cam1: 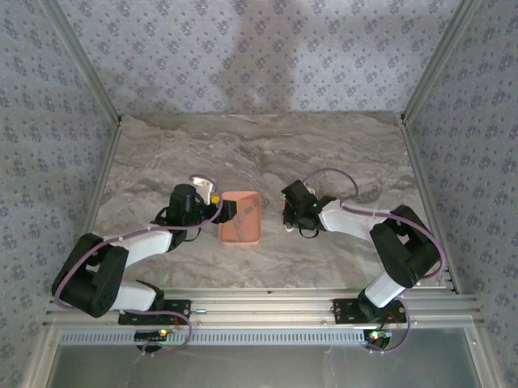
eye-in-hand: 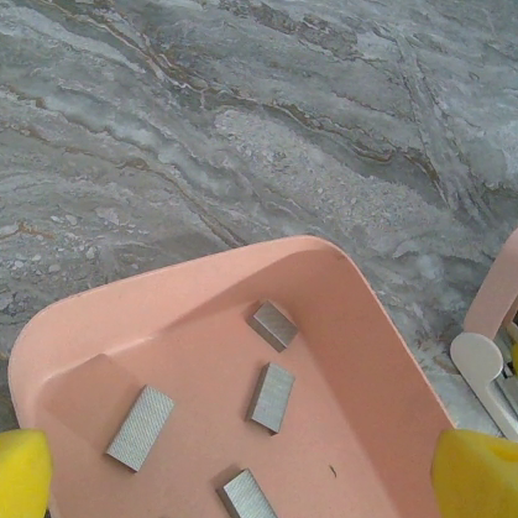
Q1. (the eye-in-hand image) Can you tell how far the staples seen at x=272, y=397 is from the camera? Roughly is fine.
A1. 0.19 m

